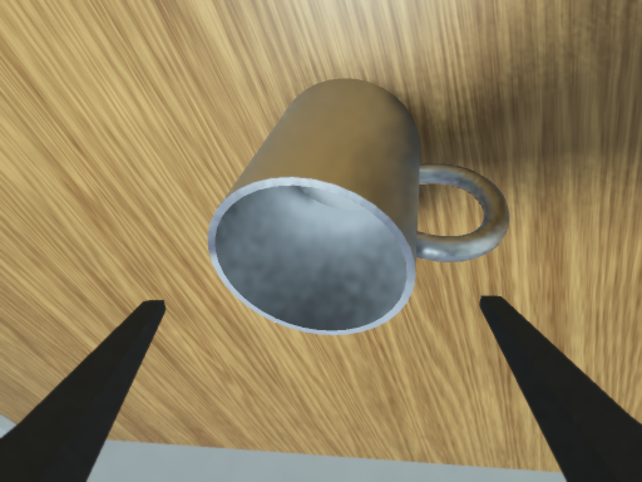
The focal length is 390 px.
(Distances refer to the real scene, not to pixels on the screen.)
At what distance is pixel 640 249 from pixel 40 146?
1.238 ft

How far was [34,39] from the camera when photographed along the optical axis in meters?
0.217

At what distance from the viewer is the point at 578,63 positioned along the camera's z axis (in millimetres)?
170

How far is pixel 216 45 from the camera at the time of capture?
0.198 metres

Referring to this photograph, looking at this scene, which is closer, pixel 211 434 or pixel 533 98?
pixel 533 98

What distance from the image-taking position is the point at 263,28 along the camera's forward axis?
7.40 inches

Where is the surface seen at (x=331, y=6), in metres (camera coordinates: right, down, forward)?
(0.005, -0.105, 0.176)

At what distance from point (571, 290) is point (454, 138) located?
13.2 cm

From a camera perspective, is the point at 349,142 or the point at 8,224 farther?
the point at 8,224

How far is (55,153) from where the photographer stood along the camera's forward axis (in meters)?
0.267

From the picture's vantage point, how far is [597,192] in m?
0.205

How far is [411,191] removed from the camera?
15.6 cm

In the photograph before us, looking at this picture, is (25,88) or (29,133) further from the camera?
(29,133)

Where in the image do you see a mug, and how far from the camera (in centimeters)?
(329, 236), 22.2 centimeters

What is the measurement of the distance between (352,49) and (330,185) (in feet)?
0.316

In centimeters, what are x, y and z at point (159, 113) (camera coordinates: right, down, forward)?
(-9.4, -7.4, 23.0)

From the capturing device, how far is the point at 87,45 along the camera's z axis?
0.212 m

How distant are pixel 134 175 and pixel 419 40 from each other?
19.6 centimetres
